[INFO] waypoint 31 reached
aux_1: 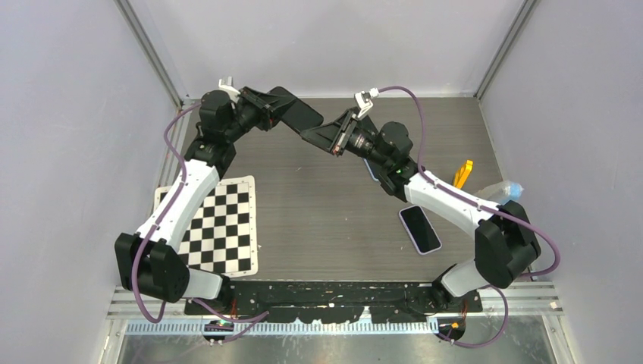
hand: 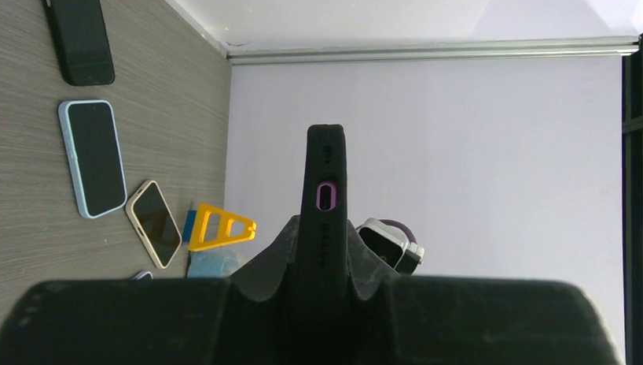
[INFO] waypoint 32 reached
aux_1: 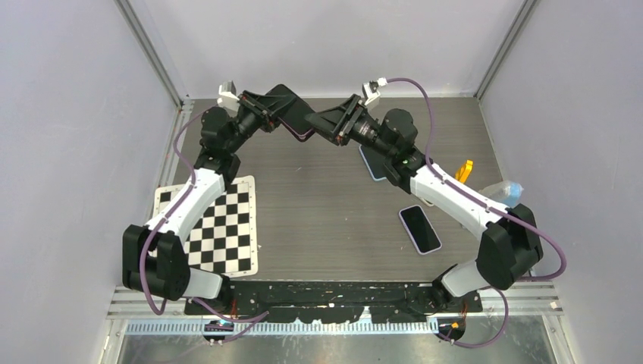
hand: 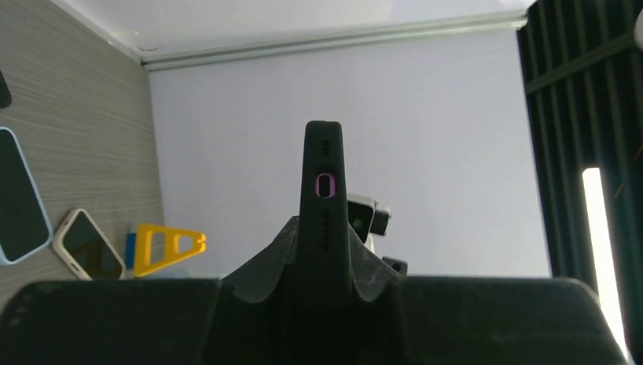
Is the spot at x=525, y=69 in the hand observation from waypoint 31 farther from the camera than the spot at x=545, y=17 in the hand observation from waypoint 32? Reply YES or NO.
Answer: NO
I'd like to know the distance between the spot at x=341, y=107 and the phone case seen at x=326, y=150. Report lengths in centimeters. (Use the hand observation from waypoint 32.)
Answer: 76.4 centimetres
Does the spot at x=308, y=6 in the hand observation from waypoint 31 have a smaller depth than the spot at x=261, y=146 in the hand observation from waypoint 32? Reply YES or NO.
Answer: YES
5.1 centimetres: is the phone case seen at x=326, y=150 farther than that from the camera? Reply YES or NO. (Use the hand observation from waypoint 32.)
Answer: YES
